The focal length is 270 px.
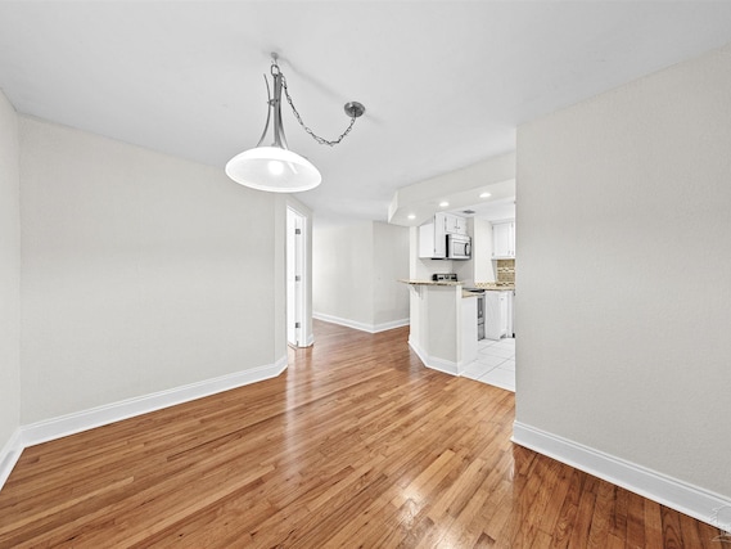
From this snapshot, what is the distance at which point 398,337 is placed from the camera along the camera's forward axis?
4.98 metres

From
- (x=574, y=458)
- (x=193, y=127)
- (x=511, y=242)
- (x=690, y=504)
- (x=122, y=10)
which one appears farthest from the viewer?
(x=511, y=242)

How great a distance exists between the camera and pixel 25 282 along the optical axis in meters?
1.90

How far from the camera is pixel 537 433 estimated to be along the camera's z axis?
1803 millimetres

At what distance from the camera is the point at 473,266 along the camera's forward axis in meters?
5.44

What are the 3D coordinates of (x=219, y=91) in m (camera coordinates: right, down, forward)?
(-0.87, -1.10, 1.62)

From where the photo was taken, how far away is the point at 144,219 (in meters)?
2.36

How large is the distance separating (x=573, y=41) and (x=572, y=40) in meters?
0.01

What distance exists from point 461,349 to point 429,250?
6.20 feet

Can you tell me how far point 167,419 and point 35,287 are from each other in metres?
1.35

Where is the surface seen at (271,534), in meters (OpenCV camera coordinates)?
(-0.43, 1.20, 1.24)

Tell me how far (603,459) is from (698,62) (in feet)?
7.18

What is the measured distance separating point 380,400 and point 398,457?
777 mm

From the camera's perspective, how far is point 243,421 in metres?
2.20

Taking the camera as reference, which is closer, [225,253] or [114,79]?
[114,79]

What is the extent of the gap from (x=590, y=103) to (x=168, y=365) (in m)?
3.79

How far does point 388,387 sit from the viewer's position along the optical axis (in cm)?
280

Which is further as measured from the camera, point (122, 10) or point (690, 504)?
point (690, 504)

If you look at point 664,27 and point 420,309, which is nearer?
point 664,27

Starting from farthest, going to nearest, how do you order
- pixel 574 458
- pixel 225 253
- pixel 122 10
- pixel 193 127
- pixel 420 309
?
1. pixel 420 309
2. pixel 225 253
3. pixel 193 127
4. pixel 574 458
5. pixel 122 10

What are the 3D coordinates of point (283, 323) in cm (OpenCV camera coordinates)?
(-101, 60, 334)

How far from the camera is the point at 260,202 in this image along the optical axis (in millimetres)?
3028

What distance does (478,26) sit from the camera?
1.16 m
